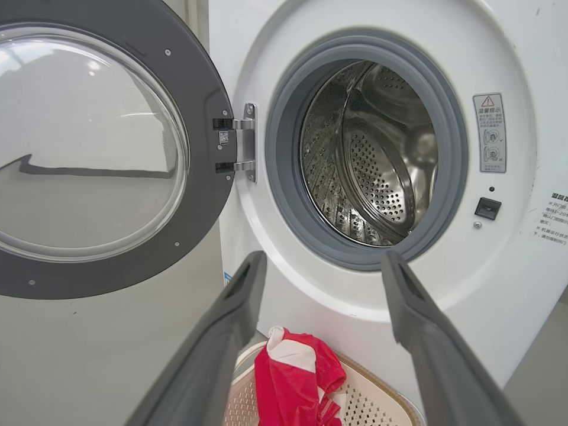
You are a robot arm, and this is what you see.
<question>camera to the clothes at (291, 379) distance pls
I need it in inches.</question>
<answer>17.8 inches</answer>
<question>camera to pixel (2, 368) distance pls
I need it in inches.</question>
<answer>24.8 inches</answer>
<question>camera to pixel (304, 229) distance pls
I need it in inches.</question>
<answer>21.3 inches</answer>
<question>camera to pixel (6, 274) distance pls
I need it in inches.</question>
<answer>16.9 inches</answer>
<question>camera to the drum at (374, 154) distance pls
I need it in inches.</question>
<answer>31.4 inches</answer>
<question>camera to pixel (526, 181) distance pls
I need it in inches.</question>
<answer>10.9 inches</answer>
